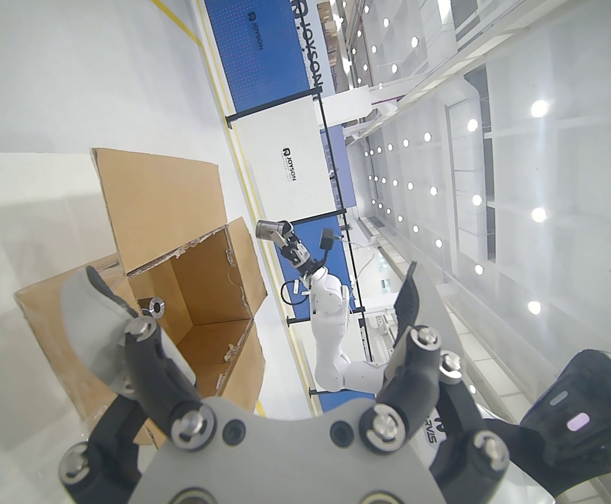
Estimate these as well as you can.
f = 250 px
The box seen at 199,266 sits 2ft from the camera.
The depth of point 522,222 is 15ft.
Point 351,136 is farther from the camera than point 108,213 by 24ft.
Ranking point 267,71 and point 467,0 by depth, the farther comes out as point 467,0.
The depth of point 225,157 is 9ft.
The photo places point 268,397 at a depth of 8ft.
